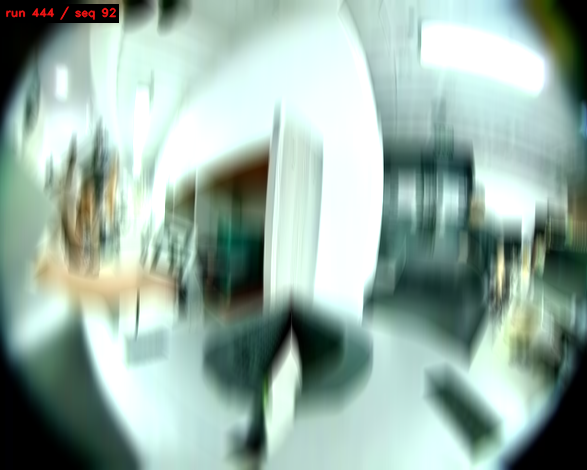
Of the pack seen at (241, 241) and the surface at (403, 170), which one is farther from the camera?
The surface at (403, 170)

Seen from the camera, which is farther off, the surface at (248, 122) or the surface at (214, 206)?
The surface at (248, 122)

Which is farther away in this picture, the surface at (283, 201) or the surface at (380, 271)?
The surface at (380, 271)

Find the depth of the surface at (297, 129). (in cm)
Roughly 17.3 cm

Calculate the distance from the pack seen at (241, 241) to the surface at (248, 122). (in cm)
Roughly 42.5 cm

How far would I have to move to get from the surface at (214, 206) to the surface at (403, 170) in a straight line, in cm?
Roughly 317.6 cm

